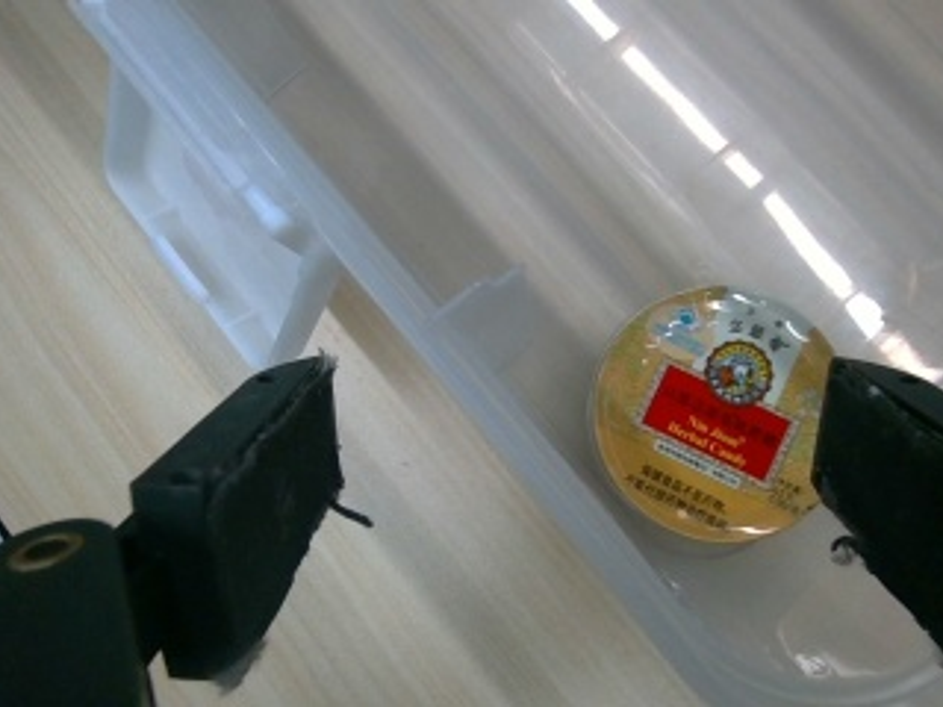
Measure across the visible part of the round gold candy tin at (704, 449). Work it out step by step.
Actual size ≈ 6.8 cm
Edge pixels: (696, 541), (721, 286)
Apparent size = √((721 - 696)² + (541 - 286)²) = 256 px
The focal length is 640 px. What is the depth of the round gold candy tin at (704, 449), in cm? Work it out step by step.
Distance from the camera = focal length × actual size / apparent size = 640 × 6.8 / 256 = 17.0 cm
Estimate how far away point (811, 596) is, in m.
0.191
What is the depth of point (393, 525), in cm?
19.8
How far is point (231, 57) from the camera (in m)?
0.218
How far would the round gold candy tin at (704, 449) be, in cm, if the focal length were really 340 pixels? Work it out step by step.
Distance from the camera = focal length × actual size / apparent size = 340 × 6.8 / 256 = 9.0 cm
